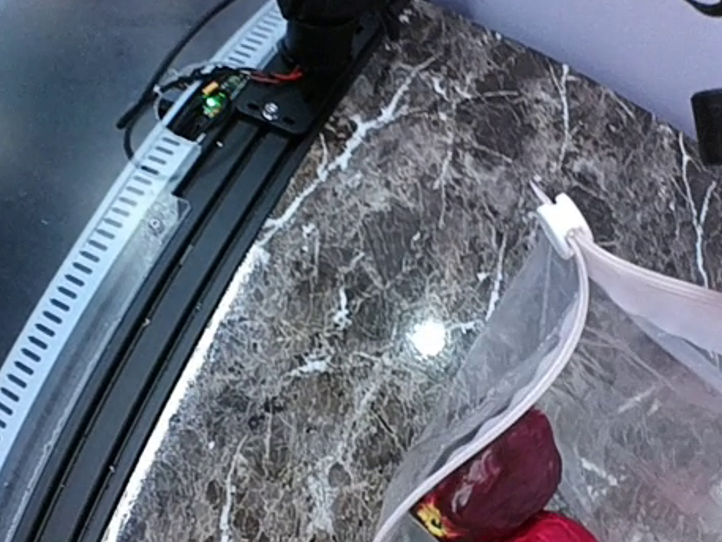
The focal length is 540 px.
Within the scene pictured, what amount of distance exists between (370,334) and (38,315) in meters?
0.251

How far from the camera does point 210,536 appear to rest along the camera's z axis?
1.034 ft

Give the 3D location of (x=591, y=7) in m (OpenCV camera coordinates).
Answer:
(0.258, -0.305, 0.531)

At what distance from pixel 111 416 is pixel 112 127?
24.8 centimetres

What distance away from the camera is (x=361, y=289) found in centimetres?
40.5

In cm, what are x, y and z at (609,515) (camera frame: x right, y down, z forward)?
(19.0, 18.5, 35.5)

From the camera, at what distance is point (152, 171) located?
418 millimetres

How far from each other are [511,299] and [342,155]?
0.184 m

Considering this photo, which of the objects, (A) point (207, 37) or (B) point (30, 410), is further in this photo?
(A) point (207, 37)

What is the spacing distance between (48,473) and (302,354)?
0.662 ft

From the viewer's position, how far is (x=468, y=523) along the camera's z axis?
0.232m

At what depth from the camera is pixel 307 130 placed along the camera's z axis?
0.454 metres

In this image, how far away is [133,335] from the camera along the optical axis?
36.7cm

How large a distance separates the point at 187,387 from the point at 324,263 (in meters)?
0.138

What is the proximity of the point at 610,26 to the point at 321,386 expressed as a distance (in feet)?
1.671

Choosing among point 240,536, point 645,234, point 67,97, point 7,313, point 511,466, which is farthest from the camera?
point 645,234

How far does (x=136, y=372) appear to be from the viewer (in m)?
0.352

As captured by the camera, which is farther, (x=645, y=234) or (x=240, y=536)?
(x=645, y=234)

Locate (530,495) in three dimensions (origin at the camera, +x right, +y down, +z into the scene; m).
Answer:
(0.081, 0.107, 0.235)

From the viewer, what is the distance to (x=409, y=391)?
378mm

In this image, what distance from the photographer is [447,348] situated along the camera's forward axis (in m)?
0.396

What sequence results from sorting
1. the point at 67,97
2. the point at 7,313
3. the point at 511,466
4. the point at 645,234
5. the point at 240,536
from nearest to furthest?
the point at 511,466 → the point at 240,536 → the point at 7,313 → the point at 67,97 → the point at 645,234

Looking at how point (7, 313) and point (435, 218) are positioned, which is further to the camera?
point (435, 218)
